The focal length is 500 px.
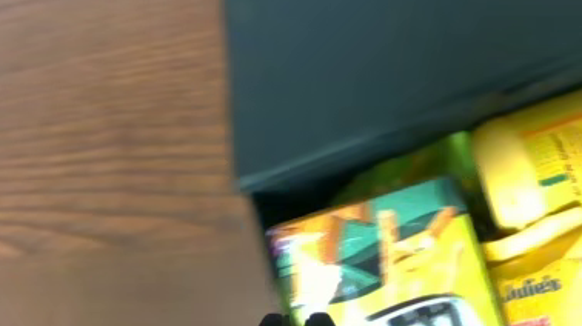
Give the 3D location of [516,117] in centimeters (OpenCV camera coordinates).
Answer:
(9.7, -2.0, 21.4)

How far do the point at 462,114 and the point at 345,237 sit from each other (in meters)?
0.07

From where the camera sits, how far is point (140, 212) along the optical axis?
332mm

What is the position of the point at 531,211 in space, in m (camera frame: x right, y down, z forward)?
(0.099, 0.020, 0.203)

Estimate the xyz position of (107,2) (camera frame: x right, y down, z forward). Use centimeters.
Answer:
(-13.2, -11.6, 35.9)

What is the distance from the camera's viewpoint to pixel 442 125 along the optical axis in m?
0.21

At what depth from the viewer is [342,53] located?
23.4 cm

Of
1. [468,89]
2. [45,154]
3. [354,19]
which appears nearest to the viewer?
[468,89]

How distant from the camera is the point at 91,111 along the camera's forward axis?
354 millimetres

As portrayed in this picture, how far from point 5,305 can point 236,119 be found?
0.825ft

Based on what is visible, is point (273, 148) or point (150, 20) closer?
point (273, 148)

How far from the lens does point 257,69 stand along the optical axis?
0.835 ft

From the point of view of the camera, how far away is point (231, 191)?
1.021 feet

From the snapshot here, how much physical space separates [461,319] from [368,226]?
4.9 cm

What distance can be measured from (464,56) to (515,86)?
0.03 meters

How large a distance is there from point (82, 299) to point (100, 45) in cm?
17.8

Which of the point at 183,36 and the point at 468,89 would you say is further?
the point at 183,36

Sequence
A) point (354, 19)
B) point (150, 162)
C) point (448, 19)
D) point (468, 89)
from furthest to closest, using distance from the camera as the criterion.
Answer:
point (150, 162) > point (354, 19) > point (448, 19) > point (468, 89)

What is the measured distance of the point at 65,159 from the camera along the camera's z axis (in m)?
0.36

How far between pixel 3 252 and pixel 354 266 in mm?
294

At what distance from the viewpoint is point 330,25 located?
0.814 feet

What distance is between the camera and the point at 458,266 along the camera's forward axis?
0.19m

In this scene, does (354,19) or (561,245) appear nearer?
(561,245)
